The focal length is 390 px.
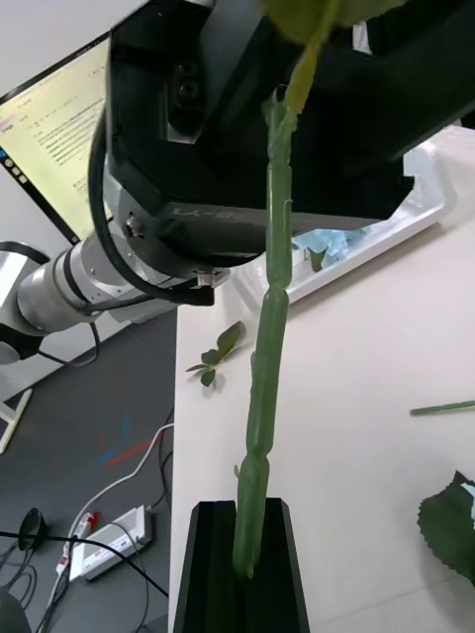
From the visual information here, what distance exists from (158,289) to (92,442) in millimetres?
2108

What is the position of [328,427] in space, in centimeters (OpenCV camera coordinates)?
(11.5, 13.3, 46.8)

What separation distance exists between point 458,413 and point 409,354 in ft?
0.329

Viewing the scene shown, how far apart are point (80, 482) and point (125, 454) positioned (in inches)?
10.99

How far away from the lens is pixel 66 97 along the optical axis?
1.682m

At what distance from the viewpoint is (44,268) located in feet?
1.072

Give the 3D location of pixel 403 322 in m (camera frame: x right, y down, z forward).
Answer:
(0.229, 0.007, 0.520)

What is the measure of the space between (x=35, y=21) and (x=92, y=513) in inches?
88.27

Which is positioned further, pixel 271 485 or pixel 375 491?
pixel 271 485

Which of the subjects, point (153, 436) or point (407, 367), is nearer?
point (407, 367)

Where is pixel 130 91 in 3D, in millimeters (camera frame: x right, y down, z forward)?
(-31, -69, 118)

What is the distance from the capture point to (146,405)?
2.067m

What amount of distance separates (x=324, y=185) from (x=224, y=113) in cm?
4.8

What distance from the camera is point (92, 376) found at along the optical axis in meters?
2.644

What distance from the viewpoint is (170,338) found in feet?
7.969

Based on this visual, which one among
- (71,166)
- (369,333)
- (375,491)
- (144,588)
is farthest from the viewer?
(71,166)

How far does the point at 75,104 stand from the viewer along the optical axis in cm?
170.7

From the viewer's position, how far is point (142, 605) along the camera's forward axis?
4.173 feet

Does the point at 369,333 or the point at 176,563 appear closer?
the point at 176,563

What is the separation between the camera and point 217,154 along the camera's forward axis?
0.419 feet

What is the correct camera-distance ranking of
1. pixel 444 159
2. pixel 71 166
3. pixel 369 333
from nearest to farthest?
1. pixel 369 333
2. pixel 444 159
3. pixel 71 166

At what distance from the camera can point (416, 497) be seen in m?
0.362

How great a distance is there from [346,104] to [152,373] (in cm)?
221.8
